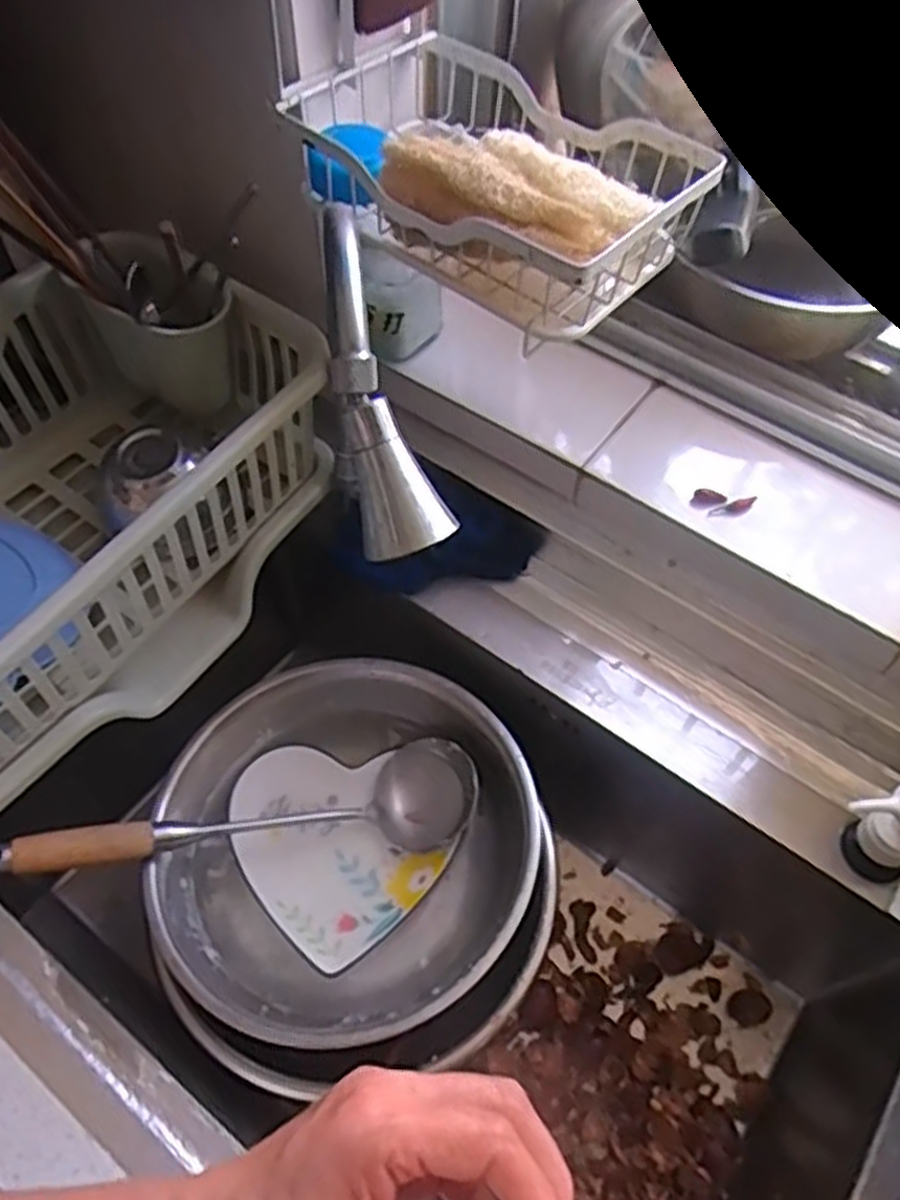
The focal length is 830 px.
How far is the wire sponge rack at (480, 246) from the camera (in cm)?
53.4
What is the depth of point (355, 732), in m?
0.606
